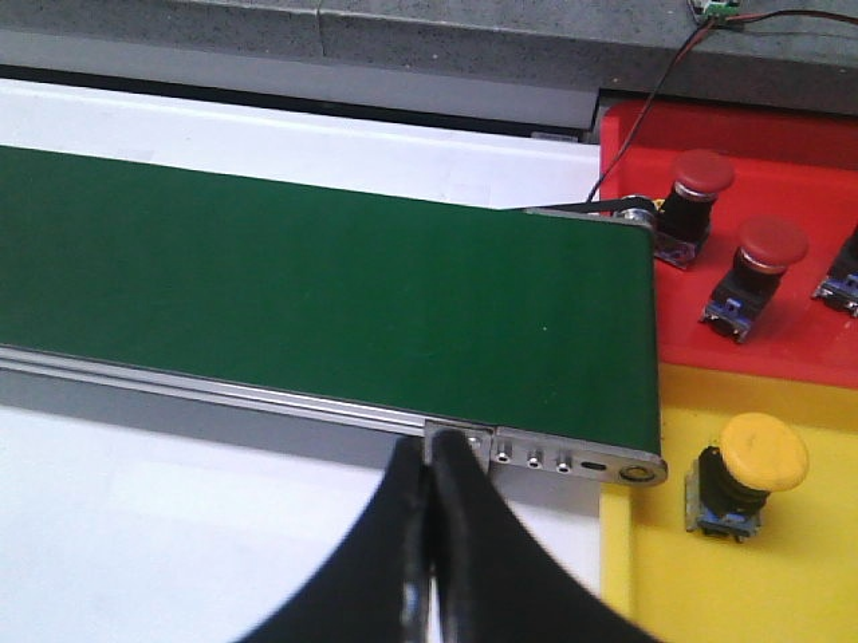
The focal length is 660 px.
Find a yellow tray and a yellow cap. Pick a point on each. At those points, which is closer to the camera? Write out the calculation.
Yellow tray: pixel (782, 586), depth ≈ 32.7 cm
Yellow cap: pixel (764, 454), depth ≈ 29.3 cm
Compare the depths: 29.3 < 32.7
Answer: yellow cap
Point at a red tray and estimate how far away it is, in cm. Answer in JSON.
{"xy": [794, 160], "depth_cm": 52.6}
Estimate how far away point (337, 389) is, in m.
0.322
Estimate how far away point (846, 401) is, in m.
0.370
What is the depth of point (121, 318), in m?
0.350
